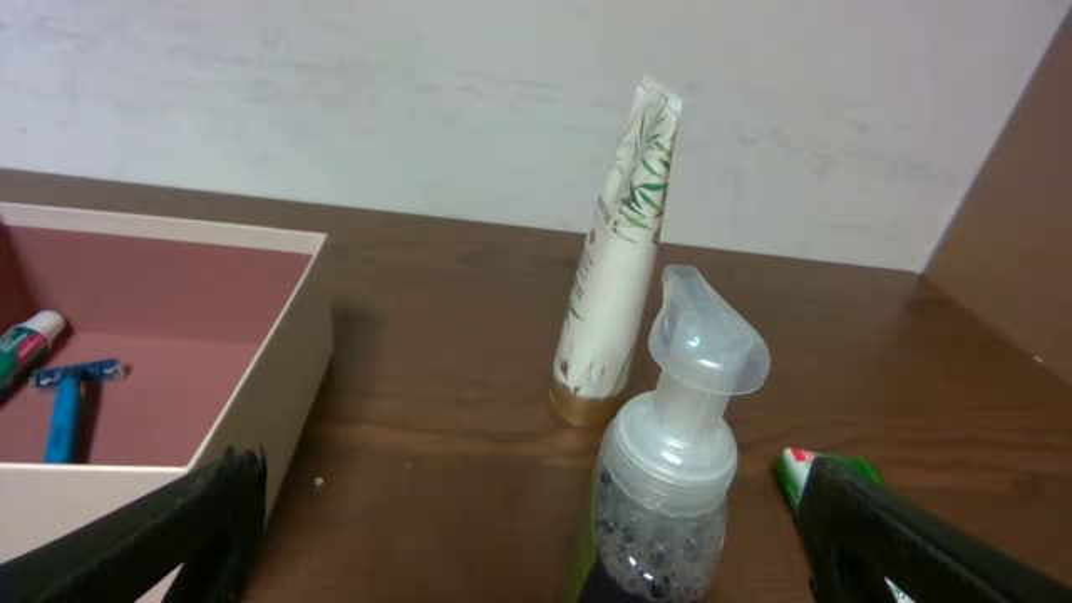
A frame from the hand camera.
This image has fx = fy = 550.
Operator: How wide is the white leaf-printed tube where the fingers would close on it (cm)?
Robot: approximately 3.8 centimeters
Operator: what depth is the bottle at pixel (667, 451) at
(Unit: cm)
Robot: approximately 16.6 centimeters
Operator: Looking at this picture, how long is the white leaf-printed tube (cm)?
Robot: approximately 20.6 centimeters
